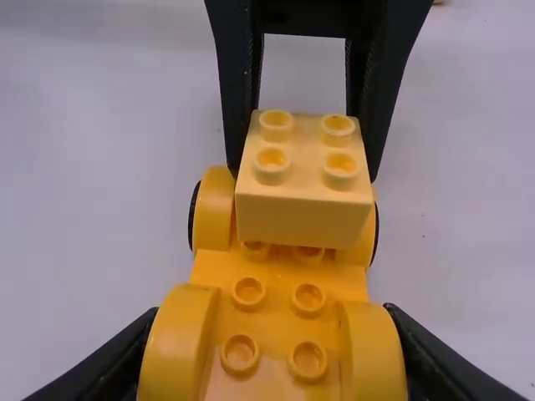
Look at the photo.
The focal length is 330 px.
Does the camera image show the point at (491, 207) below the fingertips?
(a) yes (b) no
b
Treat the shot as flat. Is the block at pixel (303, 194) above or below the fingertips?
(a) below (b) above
b
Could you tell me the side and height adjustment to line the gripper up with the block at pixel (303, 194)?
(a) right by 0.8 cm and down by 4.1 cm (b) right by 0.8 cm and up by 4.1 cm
b
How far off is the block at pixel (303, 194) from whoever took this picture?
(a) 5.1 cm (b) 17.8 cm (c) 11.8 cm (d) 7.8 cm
d
